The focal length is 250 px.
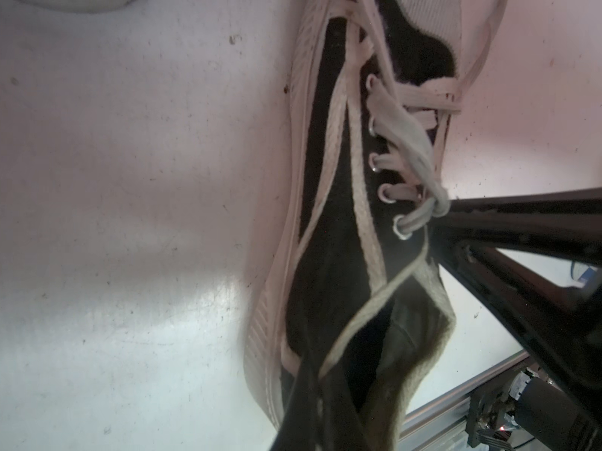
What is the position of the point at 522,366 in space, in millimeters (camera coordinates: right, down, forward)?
(288, 171, 315)

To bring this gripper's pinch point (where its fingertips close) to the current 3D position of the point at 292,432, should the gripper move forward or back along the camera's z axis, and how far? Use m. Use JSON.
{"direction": "back", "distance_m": 0.036}

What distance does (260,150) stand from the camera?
129mm

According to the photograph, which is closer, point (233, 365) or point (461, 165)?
point (233, 365)

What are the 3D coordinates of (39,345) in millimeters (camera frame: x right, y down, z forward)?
(-106, 46, 109)

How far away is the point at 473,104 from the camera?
0.193 m

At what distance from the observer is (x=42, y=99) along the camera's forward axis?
0.094 metres

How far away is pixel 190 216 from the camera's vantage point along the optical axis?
0.401 ft

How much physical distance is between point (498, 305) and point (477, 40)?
0.623 feet

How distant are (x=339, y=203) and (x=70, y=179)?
0.105 m

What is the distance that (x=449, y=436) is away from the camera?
0.280 meters

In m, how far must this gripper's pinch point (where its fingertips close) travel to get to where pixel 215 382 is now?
0.079

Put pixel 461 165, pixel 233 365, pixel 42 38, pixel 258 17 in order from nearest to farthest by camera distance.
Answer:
pixel 42 38 < pixel 258 17 < pixel 233 365 < pixel 461 165

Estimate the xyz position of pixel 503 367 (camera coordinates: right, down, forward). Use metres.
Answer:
(0.256, 0.167, 0.306)

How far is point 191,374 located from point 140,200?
0.089 m

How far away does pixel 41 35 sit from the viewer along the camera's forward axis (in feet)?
0.298

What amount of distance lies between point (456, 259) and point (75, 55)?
16.5cm

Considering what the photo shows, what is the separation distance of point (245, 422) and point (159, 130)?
0.527 ft

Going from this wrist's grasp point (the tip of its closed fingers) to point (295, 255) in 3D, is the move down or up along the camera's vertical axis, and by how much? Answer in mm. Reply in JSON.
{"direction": "up", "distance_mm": 37}

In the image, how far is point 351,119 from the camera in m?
0.101

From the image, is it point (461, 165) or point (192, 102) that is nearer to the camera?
point (192, 102)

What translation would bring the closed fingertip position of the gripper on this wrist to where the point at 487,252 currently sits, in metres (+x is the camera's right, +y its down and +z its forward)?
(0.072, -0.039, 0.005)

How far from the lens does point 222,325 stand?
0.460ft

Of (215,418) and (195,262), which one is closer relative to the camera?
(195,262)

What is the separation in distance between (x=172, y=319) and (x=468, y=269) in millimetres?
139

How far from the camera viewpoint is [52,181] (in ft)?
0.328

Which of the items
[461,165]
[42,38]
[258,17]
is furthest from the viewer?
[461,165]
